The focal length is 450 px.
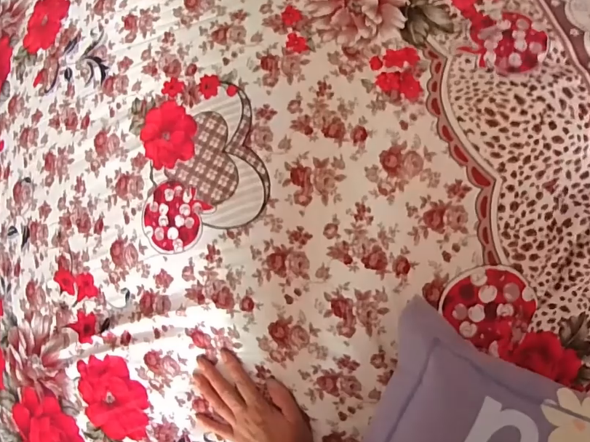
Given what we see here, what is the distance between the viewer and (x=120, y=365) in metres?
0.502

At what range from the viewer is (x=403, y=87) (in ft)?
1.496

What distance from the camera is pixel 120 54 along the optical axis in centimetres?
55.1

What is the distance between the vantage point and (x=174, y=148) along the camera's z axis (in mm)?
515

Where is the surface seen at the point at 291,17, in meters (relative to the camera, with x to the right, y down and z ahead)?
(-0.016, -0.244, 0.504)

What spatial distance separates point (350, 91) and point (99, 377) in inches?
18.19

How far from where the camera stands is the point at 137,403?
49.7 centimetres

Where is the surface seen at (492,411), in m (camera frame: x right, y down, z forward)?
(0.156, 0.164, 0.323)

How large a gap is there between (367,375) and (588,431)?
0.232 meters

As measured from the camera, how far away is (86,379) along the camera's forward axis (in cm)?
51.1

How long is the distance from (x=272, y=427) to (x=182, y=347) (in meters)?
0.136

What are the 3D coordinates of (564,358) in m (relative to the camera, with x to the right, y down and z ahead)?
(0.276, 0.152, 0.394)

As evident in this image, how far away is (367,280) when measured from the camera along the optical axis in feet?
1.489

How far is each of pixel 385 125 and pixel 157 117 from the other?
277 millimetres

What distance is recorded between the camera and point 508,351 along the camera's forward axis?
40.3 centimetres

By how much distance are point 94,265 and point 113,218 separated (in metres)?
0.064

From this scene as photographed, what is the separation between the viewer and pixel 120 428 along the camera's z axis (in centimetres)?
49.7
